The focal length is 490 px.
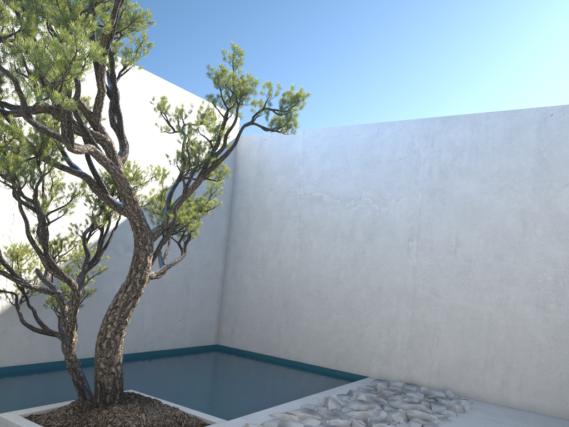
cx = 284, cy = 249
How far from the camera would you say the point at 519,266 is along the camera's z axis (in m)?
4.51

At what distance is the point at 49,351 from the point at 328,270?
9.68 feet

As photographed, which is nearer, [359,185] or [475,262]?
[475,262]

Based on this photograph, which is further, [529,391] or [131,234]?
[131,234]

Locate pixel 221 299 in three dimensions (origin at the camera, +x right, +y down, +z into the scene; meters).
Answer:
(-0.82, 0.66, 6.42)

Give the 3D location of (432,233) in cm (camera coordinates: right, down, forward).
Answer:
(149, -16, 497)

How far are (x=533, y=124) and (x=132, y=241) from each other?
410 centimetres

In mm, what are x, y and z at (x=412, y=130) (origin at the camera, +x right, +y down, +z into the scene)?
(1347, -1254, 5191)

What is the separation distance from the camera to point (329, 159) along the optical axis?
18.7 ft

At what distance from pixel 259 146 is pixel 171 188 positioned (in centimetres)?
302

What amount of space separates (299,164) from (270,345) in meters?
2.22

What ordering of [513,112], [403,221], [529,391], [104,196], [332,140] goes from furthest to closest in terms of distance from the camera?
[332,140], [403,221], [513,112], [529,391], [104,196]

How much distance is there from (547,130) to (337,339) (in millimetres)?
2929

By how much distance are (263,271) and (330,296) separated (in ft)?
3.26

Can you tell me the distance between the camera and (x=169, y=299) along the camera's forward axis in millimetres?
5654

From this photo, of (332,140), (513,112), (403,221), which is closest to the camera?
(513,112)

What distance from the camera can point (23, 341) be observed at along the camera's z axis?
4.27 metres

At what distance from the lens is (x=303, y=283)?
5.75m

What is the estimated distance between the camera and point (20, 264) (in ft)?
12.9

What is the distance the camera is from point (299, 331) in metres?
5.72

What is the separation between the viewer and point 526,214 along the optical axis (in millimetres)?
4512

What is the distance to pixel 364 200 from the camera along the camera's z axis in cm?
542

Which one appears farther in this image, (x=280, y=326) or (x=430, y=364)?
(x=280, y=326)
